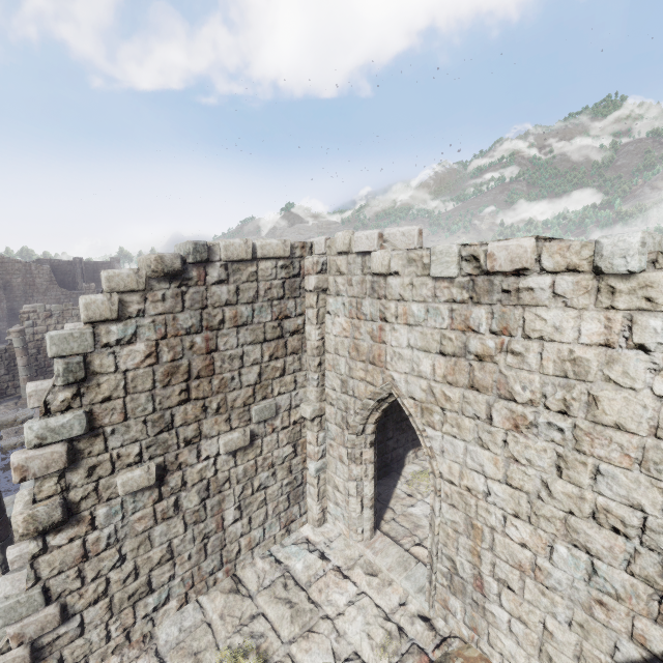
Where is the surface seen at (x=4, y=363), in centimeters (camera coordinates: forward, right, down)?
(1869, -1842, 178)

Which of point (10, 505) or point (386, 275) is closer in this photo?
point (386, 275)

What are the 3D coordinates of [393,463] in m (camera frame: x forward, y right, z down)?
(10.35, 1.92, 4.12)

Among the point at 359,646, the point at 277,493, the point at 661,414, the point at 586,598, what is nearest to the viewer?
the point at 661,414

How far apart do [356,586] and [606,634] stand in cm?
415

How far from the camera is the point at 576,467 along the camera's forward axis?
13.0ft

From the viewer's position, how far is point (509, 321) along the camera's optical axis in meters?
4.33

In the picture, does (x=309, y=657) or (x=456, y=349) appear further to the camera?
(x=309, y=657)

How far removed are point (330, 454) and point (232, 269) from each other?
185 inches

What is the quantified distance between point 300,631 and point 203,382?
4778 millimetres

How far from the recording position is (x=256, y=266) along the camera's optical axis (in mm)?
6484

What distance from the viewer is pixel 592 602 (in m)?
4.05

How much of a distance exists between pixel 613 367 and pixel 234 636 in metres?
7.31

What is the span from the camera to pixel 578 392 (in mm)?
3809

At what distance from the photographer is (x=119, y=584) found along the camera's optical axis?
5.65m

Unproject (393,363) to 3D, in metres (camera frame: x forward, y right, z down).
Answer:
(5.90, 1.10, 0.56)

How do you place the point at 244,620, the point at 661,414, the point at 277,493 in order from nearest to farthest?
the point at 661,414
the point at 244,620
the point at 277,493

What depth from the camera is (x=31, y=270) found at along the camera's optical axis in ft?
139

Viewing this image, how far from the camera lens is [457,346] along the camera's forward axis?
4.93m

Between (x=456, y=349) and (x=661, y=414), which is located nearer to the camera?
(x=661, y=414)

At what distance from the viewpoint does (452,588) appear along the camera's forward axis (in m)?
5.72

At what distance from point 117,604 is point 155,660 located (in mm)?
1127

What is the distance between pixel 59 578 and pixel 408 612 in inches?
231
